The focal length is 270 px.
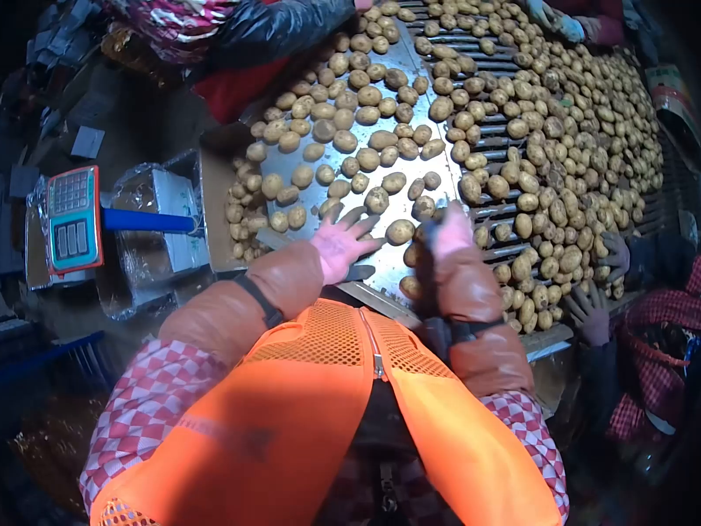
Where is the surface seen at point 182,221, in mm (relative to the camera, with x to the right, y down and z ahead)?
(-608, -149, 835)

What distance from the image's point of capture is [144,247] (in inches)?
34.54

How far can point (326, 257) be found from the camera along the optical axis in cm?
44.8

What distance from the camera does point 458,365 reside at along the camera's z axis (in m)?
0.36

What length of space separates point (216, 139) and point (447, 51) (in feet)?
2.25

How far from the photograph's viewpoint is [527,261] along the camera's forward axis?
0.48 meters

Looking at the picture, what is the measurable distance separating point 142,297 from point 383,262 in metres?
0.88

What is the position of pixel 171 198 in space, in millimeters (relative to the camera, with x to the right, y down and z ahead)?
(-656, -238, 816)

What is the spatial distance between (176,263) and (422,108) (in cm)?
87.7

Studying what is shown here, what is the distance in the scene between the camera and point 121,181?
2.311 feet

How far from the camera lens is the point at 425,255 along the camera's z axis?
1.731ft

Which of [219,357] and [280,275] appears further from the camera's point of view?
[280,275]

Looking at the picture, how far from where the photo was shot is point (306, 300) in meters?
0.40

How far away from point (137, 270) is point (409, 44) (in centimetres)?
114.0

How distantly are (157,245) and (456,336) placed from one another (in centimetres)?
114.3

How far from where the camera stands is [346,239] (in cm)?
46.9

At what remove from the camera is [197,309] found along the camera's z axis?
291 mm

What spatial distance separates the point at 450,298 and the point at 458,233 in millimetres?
117

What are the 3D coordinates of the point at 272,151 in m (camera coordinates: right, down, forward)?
(-0.170, -0.249, 0.549)
